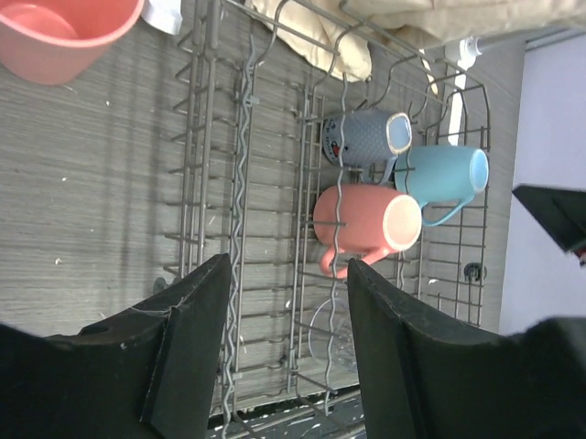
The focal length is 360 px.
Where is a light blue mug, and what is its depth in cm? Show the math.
Location: (446, 173)
Edge pixels: (422, 146), (465, 203)
Size in pixels = sqrt((465 - 422)^2 + (203 - 146)^2) = 71 px
Actual size: about 9.8 cm
Depth = focal length * actual size / size in pixels = 360 * 9.8 / 71 = 49.7 cm
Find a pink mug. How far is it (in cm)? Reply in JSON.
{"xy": [381, 217], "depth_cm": 35.1}
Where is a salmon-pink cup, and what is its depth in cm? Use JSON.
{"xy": [51, 38], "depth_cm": 17.1}
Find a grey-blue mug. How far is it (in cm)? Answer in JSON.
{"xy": [377, 134], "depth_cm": 37.9}
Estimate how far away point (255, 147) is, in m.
0.386
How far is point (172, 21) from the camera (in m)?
0.305
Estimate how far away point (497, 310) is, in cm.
76.5
